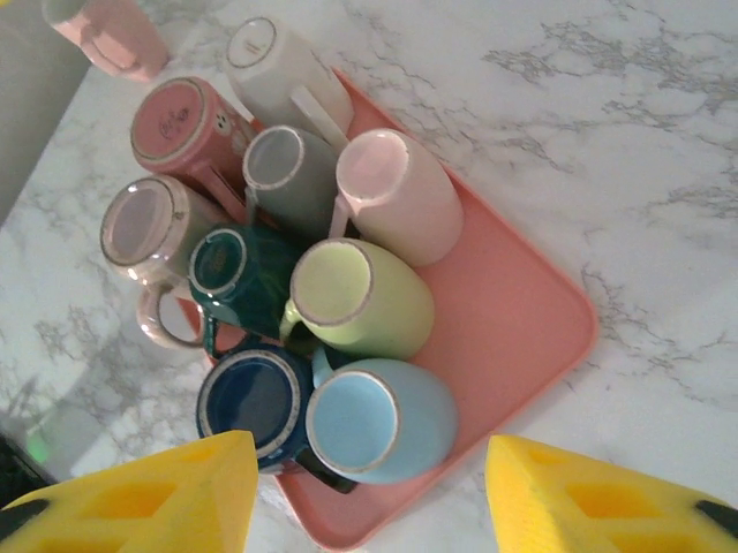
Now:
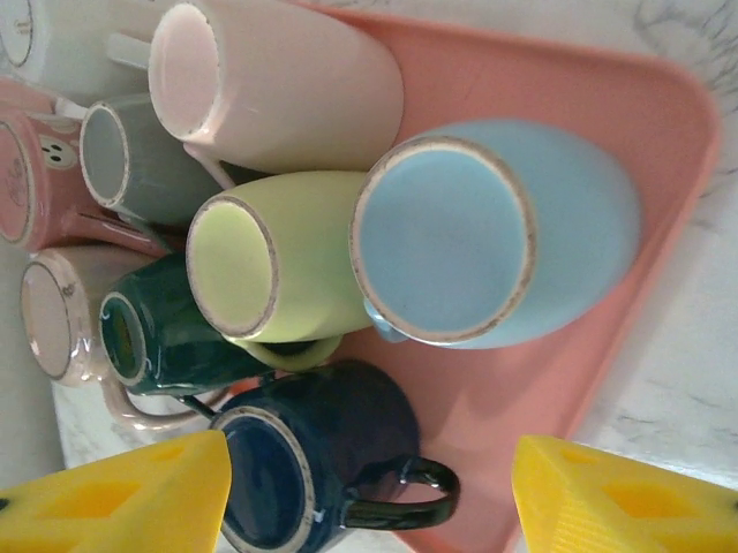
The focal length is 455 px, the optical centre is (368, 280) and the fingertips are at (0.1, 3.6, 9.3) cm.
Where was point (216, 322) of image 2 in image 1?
[297, 301]
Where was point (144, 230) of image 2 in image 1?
[249, 206]
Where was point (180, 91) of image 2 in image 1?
[365, 174]
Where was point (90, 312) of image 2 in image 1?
[182, 238]
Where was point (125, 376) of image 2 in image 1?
[203, 285]
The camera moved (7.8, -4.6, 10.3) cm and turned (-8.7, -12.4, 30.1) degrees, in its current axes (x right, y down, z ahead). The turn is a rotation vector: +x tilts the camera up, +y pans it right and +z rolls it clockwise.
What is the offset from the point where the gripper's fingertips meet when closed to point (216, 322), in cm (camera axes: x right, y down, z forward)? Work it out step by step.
Match in image 1: (297, 301)
Lens distortion: small
Without the rotation = (297, 301) rotated by (8.7, 12.4, -30.1) degrees = (394, 242)
Parallax in x = 394 − 216 = 178 px
Pixels from centre = 394 − 368 = 26 px
Depth = (focal length × move right − pixels from centre × move ahead) ÷ parallax = (455 × 7.8 − 26 × 10.3) ÷ 178 = (3549 − 267.8) ÷ 178 = 3281.2 ÷ 178 = 18.4 cm
Right of the camera = (x − centre x) × depth ÷ focal length = (216 − 368) × 18.4 ÷ 455 = -6.1 cm
Down from the camera = (y − centre y) × depth ÷ focal length = (322 − 280) × 18.4 ÷ 455 = 1.7 cm
Offset = (right, down, depth) − fingertips = (-6.1, 1.7, 18.4) − (0.1, 3.6, 9.3) = (-6.2, -1.9, 9.1) cm
Between the fingers? no
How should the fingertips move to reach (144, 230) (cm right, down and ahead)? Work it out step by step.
Match in image 1: (249, 206)
Lens distortion: small
Without the rotation = (249, 206) rotated by (8.7, 12.4, -30.1) degrees = (306, 185)
Parallax in x = 306 − 144 = 162 px
Pixels from centre = 306 − 368 = -62 px
Depth = (focal length × move right − pixels from centre × move ahead) ÷ parallax = (455 × 7.8 − (-62) × 10.3) ÷ 162 = (3549 − (-638.6)) ÷ 162 = 4187.6 ÷ 162 = 25.8 cm
Right of the camera = (x − centre x) × depth ÷ focal length = (144 − 368) × 25.8 ÷ 455 = -12.7 cm
Down from the camera = (y − centre y) × depth ÷ focal length = (230 − 280) × 25.8 ÷ 455 = -2.8 cm
Offset = (right, down, depth) − fingertips = (-12.7, -2.8, 25.8) − (0.1, 3.6, 9.3) = (-12.8, -6.4, 16.5) cm
Between the fingers? no
